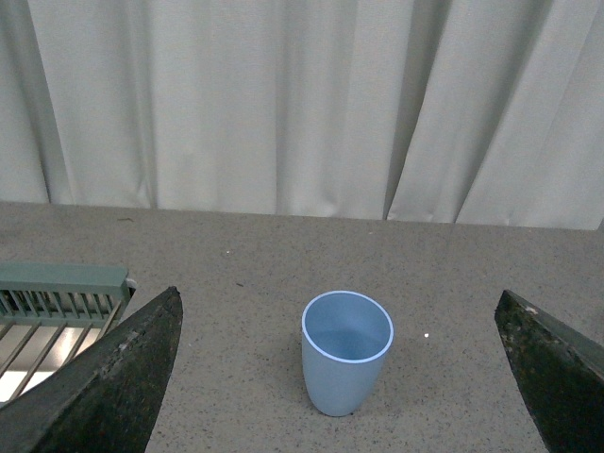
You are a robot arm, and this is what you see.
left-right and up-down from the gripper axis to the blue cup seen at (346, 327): 3.6cm right; 19.8cm down.
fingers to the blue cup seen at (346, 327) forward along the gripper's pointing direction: 19.7cm.
